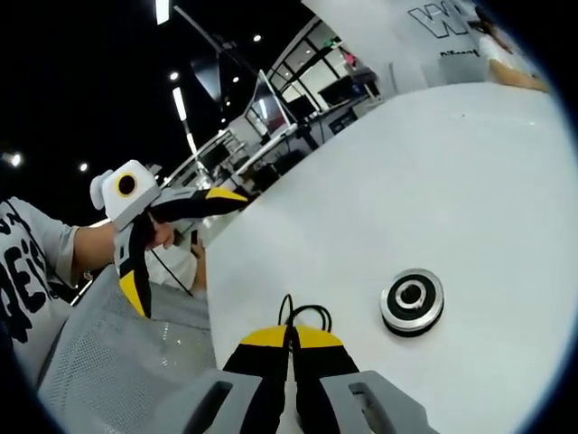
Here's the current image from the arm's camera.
Taking depth into account, what's the distance between the spot at (143, 272) and the spot at (273, 270)? (in centimeters) About 15.1 cm.
Taking depth into account, what's the distance between the spot at (400, 354) and the spot at (264, 278)? (in centimeters) About 18.0 cm.
Taking depth into account, what's the distance between the spot at (271, 296) and the spot at (437, 163)? (in centimeters) About 25.8 cm.
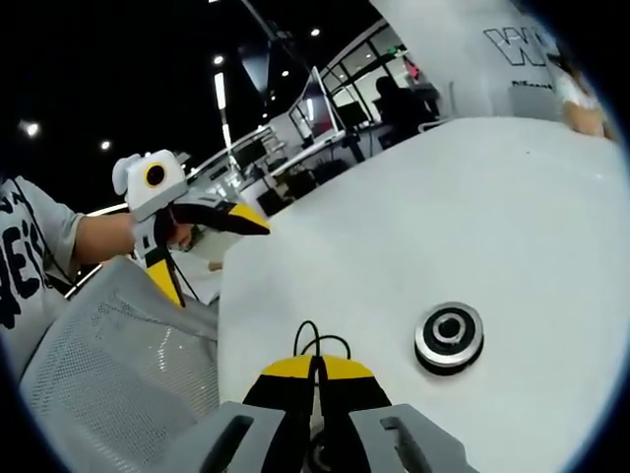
Taking depth into account, what's the distance between the spot at (425, 317) and the spot at (471, 250)? (in centimeters) About 8.6 cm.
Taking depth into account, what's the distance between the spot at (253, 224) and the wheel at (450, 336)? (in centimeters) About 18.9 cm.
Taking depth into account, what's the distance between the spot at (245, 271) and the spot at (273, 350)? (in centimeters) About 19.4 cm.
